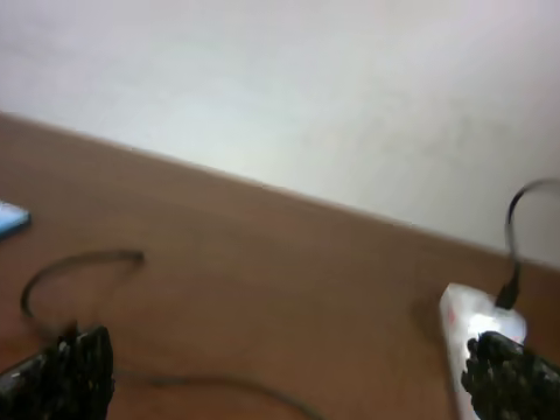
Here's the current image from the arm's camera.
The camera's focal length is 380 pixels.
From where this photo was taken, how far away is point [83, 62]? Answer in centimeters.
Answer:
About 64.1 cm from the camera.
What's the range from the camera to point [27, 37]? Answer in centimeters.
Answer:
I'd estimate 64.4 cm.
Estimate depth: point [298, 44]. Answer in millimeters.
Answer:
About 557 mm from the camera.
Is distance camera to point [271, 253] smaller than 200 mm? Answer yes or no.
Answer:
no
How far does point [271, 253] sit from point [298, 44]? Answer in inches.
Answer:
Just about 12.3 in.
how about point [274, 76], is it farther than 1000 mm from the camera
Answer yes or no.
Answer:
no
